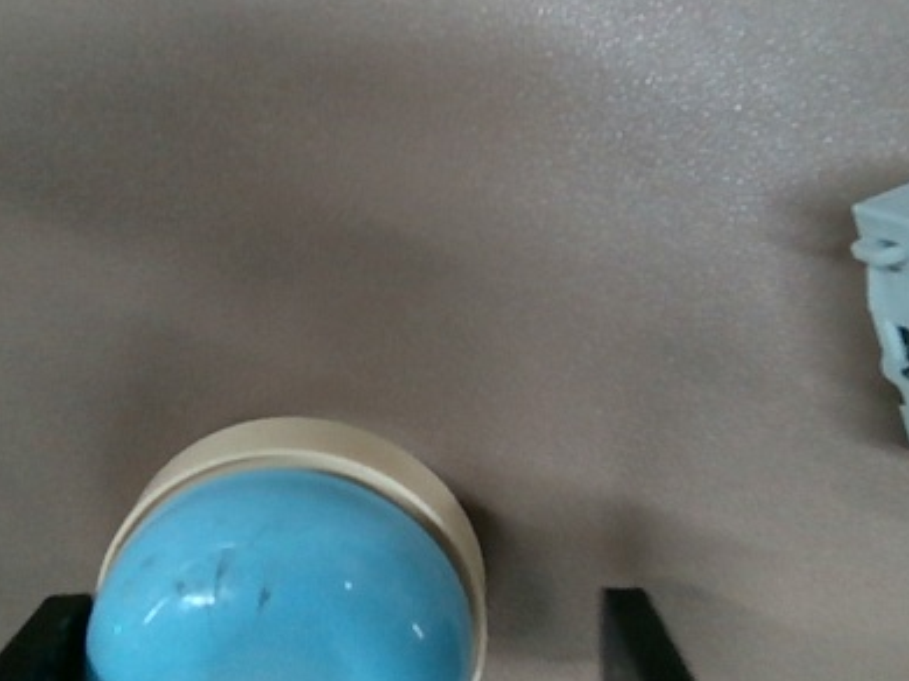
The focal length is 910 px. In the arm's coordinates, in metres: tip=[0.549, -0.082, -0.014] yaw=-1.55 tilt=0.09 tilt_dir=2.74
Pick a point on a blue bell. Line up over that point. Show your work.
Blue bell: at (283, 661)
Where the gripper would land: (349, 612)
Offset right in the image: about -0.004 m
Offset up in the image: about 0.019 m, ignoring height (the point only appears below the landing spot because of the viewpoint)
Image right, in the arm's axes = (cos(yaw), sin(yaw)) = (cos(-1.55), sin(-1.55)) = (0.021, -1.000)
Image up, in the arm's axes = (-sin(yaw), cos(yaw)) = (1.000, 0.021)
Move = offset right * image right + offset up * image up = -0.004 * (0.021, -1.000) + 0.019 * (1.000, 0.021) = (0.019, 0.004) m
Goal = tip + move = (0.549, -0.082) + (0.019, 0.004) = (0.568, -0.078) m
Distance to move = sqrt(0.019^2 + 0.004^2) = 0.019 m
Already lined up (within 0.02 m)? 0.019 < 0.02, so yes
